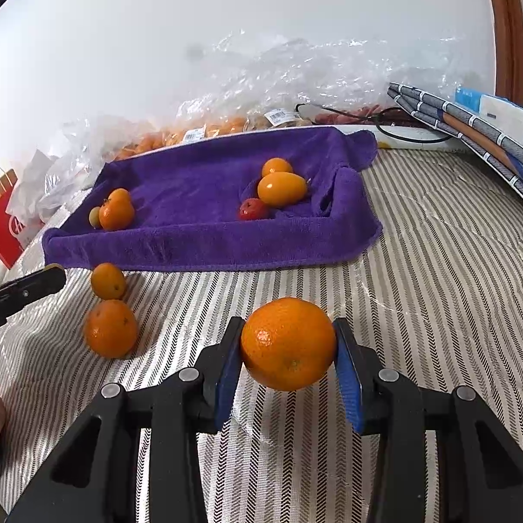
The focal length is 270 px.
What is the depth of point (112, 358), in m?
0.147
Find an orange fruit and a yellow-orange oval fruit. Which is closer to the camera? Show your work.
Orange fruit: at (289, 336), depth ~ 9.6 cm
Yellow-orange oval fruit: at (279, 188), depth ~ 21.8 cm
Compare the depths: 9.6 < 21.8
Answer: orange fruit
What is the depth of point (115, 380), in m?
0.134
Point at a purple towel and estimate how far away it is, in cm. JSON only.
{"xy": [188, 192], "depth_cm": 29.4}
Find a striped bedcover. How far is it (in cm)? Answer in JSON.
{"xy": [466, 291], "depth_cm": 15.0}
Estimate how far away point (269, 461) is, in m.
0.098
